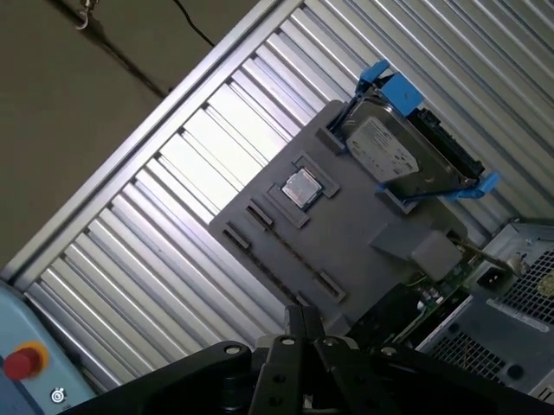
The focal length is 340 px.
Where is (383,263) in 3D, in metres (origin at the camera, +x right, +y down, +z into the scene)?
(0.118, 0.057, 0.379)

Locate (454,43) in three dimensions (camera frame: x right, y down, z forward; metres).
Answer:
(0.201, -0.191, 0.384)

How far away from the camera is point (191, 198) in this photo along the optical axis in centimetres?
38.8

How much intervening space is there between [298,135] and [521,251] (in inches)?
10.34

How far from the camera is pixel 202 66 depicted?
0.38 m

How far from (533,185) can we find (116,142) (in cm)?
111.1

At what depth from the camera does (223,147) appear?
1.268 ft

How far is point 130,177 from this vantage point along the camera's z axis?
387 mm

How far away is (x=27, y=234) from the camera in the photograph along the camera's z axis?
43.92 inches

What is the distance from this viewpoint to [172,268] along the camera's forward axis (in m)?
0.39

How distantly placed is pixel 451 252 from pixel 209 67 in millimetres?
310

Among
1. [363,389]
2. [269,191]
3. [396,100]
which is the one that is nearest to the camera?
[363,389]

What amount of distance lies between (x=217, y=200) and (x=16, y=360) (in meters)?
0.26

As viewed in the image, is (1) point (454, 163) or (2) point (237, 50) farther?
(2) point (237, 50)

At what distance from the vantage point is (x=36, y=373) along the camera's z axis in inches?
14.12

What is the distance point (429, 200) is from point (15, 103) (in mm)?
1303

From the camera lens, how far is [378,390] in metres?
0.08

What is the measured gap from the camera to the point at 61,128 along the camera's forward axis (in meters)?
1.11

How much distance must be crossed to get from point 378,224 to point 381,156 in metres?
0.10

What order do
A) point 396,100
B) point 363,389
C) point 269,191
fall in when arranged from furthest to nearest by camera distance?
1. point 269,191
2. point 396,100
3. point 363,389

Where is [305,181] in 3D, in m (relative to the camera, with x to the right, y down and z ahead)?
(0.030, -0.033, 0.367)

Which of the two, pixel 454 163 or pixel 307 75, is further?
pixel 307 75

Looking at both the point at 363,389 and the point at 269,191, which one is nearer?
the point at 363,389
